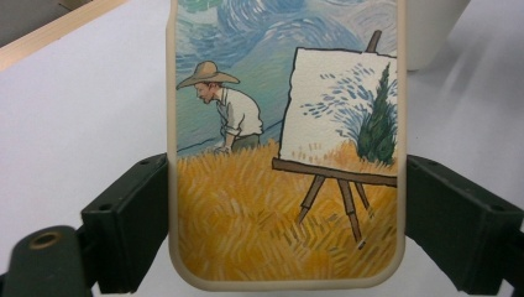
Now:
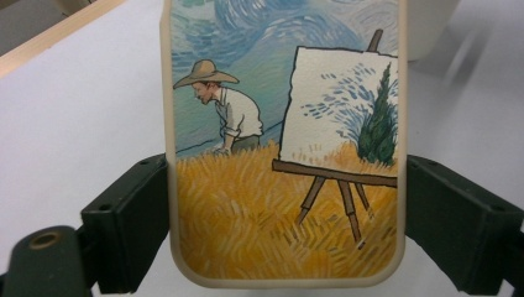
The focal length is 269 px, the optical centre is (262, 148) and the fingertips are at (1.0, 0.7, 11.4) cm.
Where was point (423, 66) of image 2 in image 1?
[422, 76]
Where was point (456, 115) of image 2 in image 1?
[454, 123]
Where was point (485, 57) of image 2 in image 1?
[482, 68]
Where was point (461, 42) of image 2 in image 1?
[460, 54]
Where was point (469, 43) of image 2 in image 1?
[466, 55]
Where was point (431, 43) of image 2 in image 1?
[433, 55]
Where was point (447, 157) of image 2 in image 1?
[447, 162]
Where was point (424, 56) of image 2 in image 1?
[424, 66]
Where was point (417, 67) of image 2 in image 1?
[416, 76]
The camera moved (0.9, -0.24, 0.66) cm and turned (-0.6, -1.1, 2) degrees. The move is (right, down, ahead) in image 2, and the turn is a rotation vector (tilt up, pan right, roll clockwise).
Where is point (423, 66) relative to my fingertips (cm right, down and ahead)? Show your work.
Match in image 1: (422, 76)
Lens distortion: small
Corrected for the turn = (422, 76) rotated by (0.6, 1.1, -2) degrees = (427, 66)
Shift in x = 427 - 423 = 4 px, too small to triangulate
Depth by eye ≈ 24.6 cm
Right of the camera ≈ 14.9 cm
Down from the camera ≈ -7.6 cm
From the fingertips = (right, down, depth) - fingertips = (14.9, -7.6, 24.6) - (1.0, 0.7, 11.4) = (13.9, -8.3, 13.2) cm
If I closed now, would that point be between the fingertips? no
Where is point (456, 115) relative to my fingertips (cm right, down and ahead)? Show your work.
Match in image 1: (454, 123)
Lens distortion: small
Corrected for the turn = (454, 123) rotated by (0.6, 1.1, -2) degrees = (461, 113)
Shift in x = 461 - 456 = 5 px, too small to triangulate
Depth by eye ≈ 21.3 cm
Right of the camera ≈ 15.6 cm
Down from the camera ≈ -2.6 cm
From the fingertips = (right, down, depth) - fingertips = (15.6, -2.6, 21.3) - (1.0, 0.7, 11.4) = (14.6, -3.3, 9.9) cm
If I closed now, would that point be between the fingertips? no
